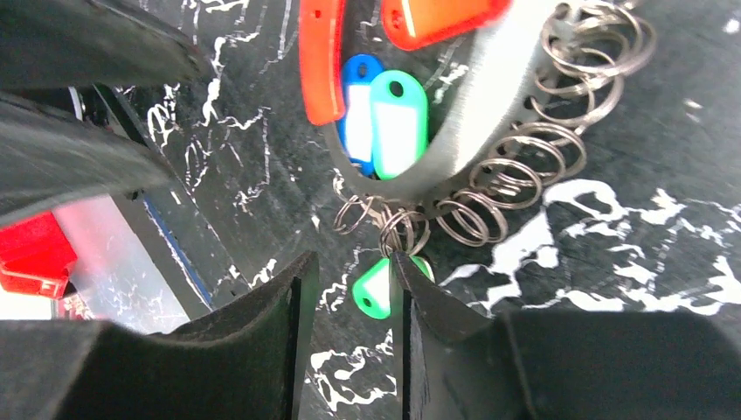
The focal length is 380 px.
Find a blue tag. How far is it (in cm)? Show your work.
Pixel: (363, 67)
Edges: (353, 161), (364, 54)
Size in the image = √((364 - 353)² + (161 - 54)²) = 108 px
Real size ≈ 4.2 cm
Distance from the camera = focal length × real size / size in the image = 380 × 4.2 / 108 = 14.8 cm
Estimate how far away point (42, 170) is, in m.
0.085
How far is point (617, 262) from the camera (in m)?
0.118
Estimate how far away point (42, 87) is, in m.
0.112
